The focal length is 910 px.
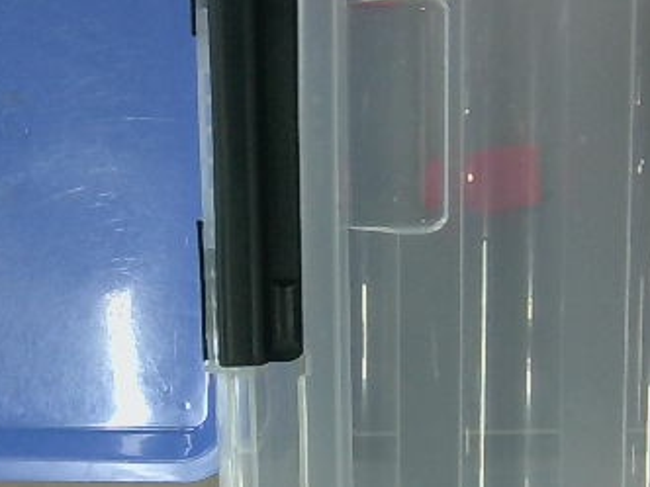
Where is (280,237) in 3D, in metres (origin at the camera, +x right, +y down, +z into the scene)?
(-0.016, -0.002, 0.334)

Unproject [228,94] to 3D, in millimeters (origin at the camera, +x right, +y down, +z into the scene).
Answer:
(-35, -53, 328)

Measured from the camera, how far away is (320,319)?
338 mm

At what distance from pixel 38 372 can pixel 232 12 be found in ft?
0.882

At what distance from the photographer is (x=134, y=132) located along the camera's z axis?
50.4 cm

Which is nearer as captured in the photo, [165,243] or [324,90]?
[324,90]

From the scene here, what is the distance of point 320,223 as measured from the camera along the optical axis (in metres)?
0.338

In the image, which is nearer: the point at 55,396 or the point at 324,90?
the point at 324,90

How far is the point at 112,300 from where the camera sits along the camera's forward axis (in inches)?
19.88

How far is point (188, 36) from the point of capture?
504 millimetres

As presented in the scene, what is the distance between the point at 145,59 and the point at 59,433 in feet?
0.703

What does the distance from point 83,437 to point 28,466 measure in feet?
0.110

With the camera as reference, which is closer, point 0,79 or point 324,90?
point 324,90

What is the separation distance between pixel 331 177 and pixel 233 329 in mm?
68

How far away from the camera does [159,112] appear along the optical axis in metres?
0.504

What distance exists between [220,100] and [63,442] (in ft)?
0.853

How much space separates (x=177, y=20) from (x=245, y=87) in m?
0.194

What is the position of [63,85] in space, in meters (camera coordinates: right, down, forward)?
(-0.144, -0.087, 0.504)

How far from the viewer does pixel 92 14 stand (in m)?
0.504

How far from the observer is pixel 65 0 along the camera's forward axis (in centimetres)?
50.4

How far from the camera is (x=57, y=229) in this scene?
50.5 centimetres
